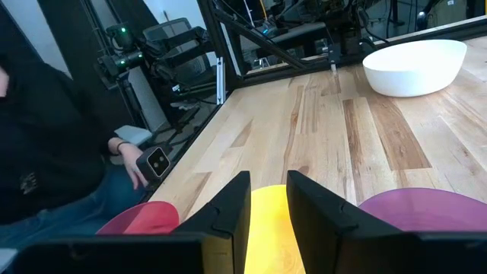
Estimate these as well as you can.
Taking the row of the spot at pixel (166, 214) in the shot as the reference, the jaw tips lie above it.
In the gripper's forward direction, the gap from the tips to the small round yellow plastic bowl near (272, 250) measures 4.1 in.
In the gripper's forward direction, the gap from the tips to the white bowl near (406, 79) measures 12.7 in.
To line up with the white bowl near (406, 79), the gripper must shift right.
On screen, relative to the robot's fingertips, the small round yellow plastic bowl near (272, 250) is lower.
